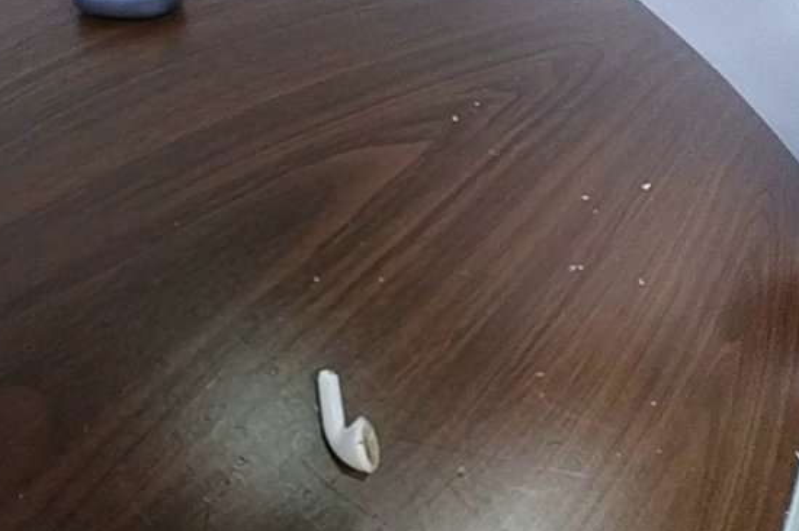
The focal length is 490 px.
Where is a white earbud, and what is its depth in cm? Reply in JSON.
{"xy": [353, 443], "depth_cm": 13.7}
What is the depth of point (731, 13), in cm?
39.1
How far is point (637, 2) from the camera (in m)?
0.42
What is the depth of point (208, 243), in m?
0.16
